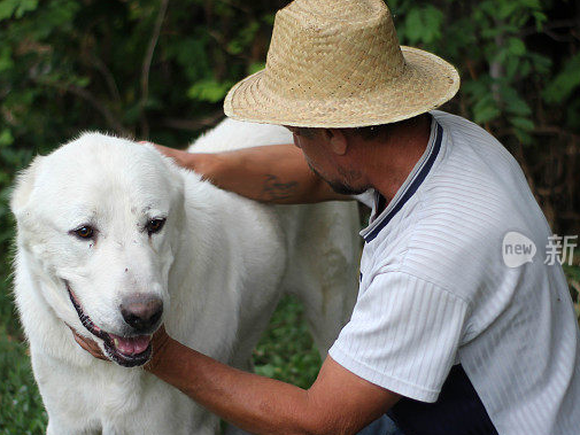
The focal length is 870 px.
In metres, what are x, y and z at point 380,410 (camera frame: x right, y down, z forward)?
(0.22, 0.47, 2.12)

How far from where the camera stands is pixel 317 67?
222 centimetres

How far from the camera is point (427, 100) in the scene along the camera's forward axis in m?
2.19

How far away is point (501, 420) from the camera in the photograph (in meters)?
2.19

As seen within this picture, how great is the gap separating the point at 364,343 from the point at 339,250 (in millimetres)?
1447

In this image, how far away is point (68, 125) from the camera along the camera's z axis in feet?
18.7

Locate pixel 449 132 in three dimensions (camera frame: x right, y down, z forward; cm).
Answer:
(43, -23, 234)

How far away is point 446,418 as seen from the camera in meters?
2.28

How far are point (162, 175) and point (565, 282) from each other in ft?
3.84

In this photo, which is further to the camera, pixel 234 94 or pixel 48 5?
pixel 48 5

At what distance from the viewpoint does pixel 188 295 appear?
265 cm

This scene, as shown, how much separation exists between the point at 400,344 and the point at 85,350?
979mm

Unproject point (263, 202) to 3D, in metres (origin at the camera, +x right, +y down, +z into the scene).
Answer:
(-0.10, -0.05, 3.15)

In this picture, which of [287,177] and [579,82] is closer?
[287,177]

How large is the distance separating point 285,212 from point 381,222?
1.02 meters

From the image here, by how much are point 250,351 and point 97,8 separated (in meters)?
3.04

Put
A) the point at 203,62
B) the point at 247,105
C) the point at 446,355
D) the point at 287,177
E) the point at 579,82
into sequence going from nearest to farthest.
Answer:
the point at 446,355, the point at 247,105, the point at 287,177, the point at 579,82, the point at 203,62

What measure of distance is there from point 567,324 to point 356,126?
78 centimetres

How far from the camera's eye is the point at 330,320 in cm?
361

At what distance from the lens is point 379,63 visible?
223cm

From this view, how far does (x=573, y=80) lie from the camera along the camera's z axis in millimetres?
4532

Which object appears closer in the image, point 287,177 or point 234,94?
point 234,94

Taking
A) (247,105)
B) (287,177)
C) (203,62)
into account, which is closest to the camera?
(247,105)
